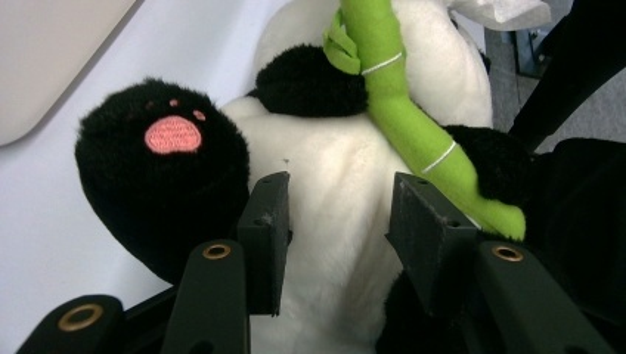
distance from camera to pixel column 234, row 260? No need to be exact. Depth: 6cm.
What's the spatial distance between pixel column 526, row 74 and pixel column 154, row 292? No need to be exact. approx 136cm
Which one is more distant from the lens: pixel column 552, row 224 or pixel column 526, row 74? It's pixel column 526, row 74.
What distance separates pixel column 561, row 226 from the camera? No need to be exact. The depth is 29cm.
